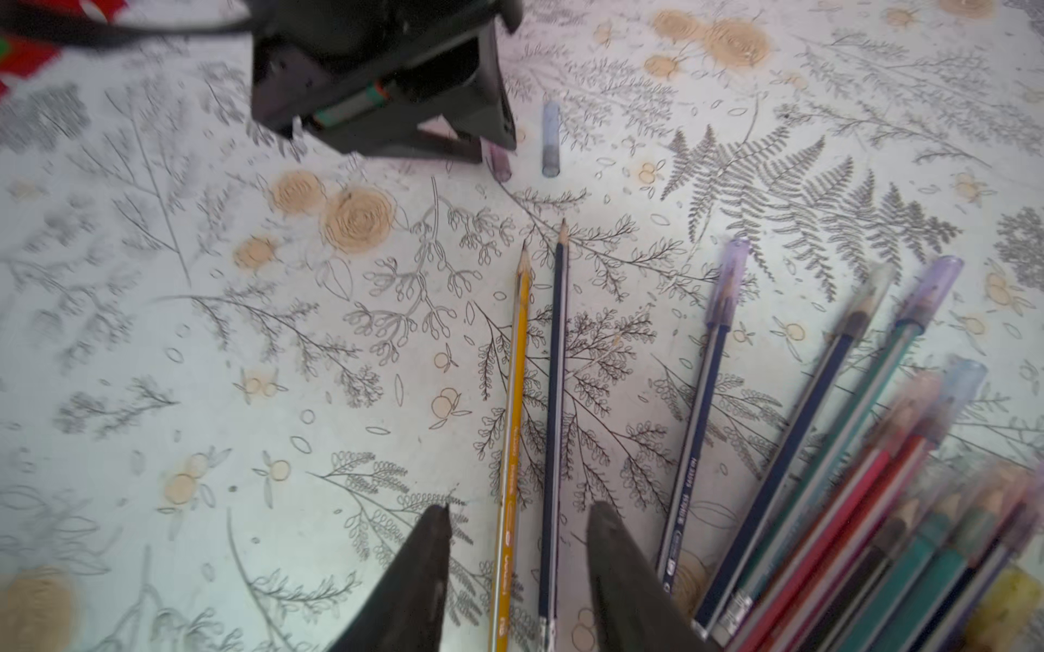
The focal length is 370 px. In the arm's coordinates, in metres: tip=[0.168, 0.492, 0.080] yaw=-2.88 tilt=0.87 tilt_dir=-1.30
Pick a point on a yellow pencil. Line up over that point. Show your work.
Yellow pencil: pixel (520, 324)
Spot straight below the gripper: (518, 514)
Offset right in the picture: about 0.001 m
Offset up in the picture: about 0.076 m
Picture right, in the arm's axes = (cos(yaw), sin(yaw)) = (cos(-2.88), sin(-2.88)) = (-0.966, -0.259)
Picture up, in the arm's axes = (-sin(yaw), cos(yaw)) = (0.259, -0.966)
Move = offset right * picture right + offset up * picture up = 0.001 * (-0.966, -0.259) + 0.076 * (0.259, -0.966) = (0.019, -0.074) m
New position = tip + move = (0.168, 0.492) + (0.019, -0.074) = (0.187, 0.418) m
Distance to move = sqrt(0.019^2 + (-0.074)^2) = 0.076 m
Lined up before moving (within 0.02 m)? 0.076 >= 0.02, so no
